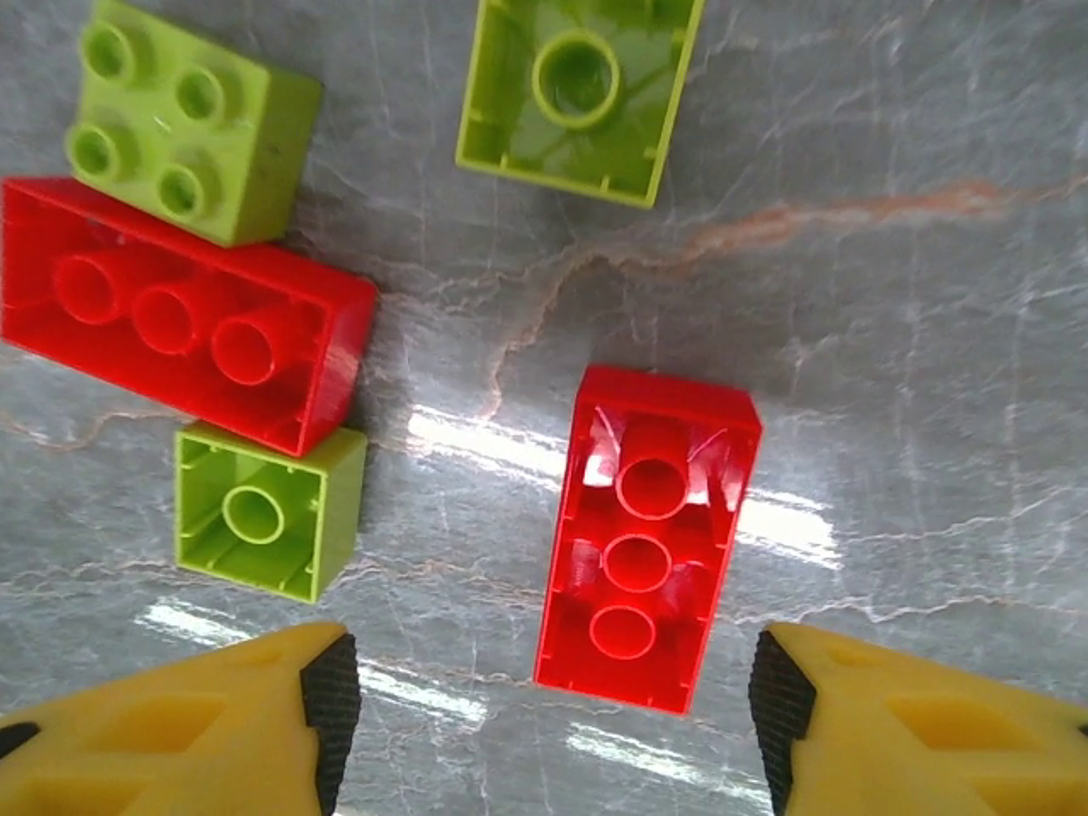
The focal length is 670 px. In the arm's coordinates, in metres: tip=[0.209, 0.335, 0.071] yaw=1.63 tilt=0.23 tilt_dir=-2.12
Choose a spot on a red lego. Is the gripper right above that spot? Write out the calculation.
Red lego: pixel (646, 529)
Where the gripper would land: (587, 532)
Error right in the picture ≈ 0.011 m
Error up in the picture ≈ 0.002 m
Picture right, in the arm's axes = (cos(yaw), sin(yaw)) = (cos(1.63), sin(1.63)) = (-0.059, 0.998)
Picture up, in the arm's axes = (-sin(yaw), cos(yaw)) = (-0.998, -0.059)
Move = error right × picture right + error up × picture up = 0.011 × (-0.059, 0.998) + 0.002 × (-0.998, -0.059) = (-0.003, 0.011) m
Goal = tip + move = (0.209, 0.335) + (-0.003, 0.011) = (0.206, 0.346) m
Distance to move = √((-0.003)² + 0.011²) = 0.011 m
Lined up (within 0.02 m)? 0.011 < 0.02, so yes
